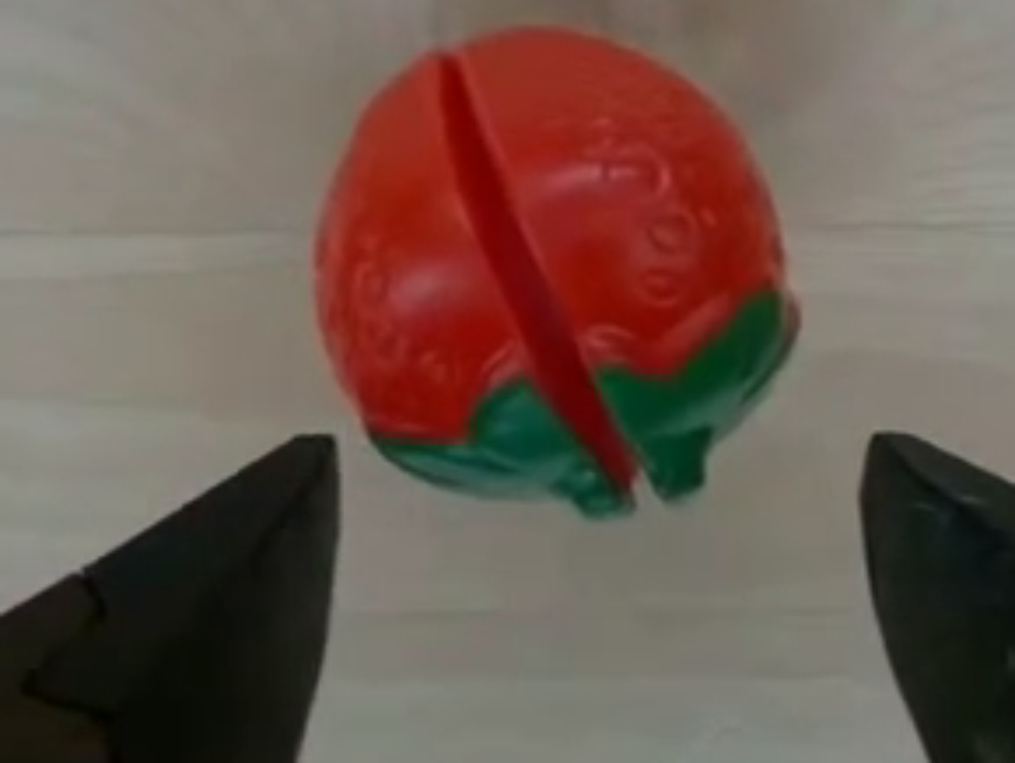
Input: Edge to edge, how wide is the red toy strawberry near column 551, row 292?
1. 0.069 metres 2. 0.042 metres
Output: 2. 0.042 metres
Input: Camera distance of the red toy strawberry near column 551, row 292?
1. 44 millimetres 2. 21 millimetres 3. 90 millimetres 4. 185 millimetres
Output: 3. 90 millimetres
